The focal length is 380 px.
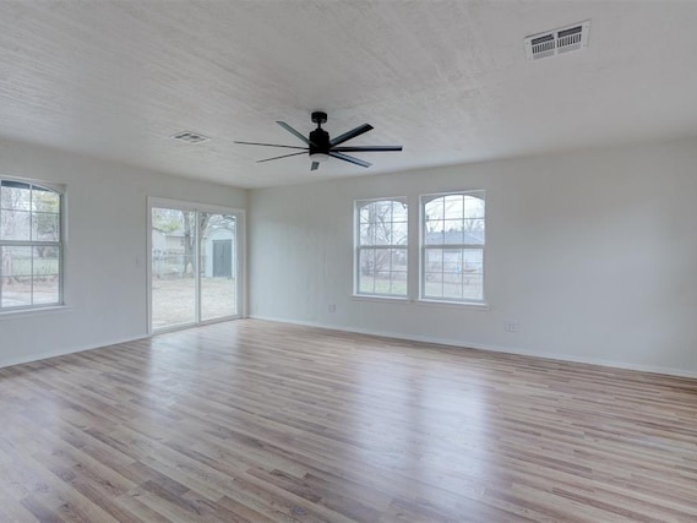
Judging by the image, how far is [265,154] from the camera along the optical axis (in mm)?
4916

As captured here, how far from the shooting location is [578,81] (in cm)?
286

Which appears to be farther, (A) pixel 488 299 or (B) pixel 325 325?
(B) pixel 325 325

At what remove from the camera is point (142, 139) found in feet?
14.0

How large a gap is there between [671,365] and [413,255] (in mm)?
3296

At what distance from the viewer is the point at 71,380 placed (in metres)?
3.95

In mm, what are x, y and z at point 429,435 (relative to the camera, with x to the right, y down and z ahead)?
(590, 1272, 2802)

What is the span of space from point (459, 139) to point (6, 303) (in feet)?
18.5

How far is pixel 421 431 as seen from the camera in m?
2.86

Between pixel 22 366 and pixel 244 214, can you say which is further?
pixel 244 214

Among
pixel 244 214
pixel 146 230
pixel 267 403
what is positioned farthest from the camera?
pixel 244 214

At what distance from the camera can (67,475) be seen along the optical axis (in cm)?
228

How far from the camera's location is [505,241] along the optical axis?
17.0 ft

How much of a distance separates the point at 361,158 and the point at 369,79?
7.48ft

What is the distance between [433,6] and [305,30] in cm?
72

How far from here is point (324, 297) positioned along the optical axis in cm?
679

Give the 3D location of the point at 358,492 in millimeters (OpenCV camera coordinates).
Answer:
(54, 1295, 2141)

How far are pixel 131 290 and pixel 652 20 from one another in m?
6.32

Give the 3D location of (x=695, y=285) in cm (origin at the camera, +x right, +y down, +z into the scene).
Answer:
(374, 26, 415)

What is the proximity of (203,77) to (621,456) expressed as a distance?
3886mm

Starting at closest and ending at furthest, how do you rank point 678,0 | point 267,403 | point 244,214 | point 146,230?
point 678,0, point 267,403, point 146,230, point 244,214

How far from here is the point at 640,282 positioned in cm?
439
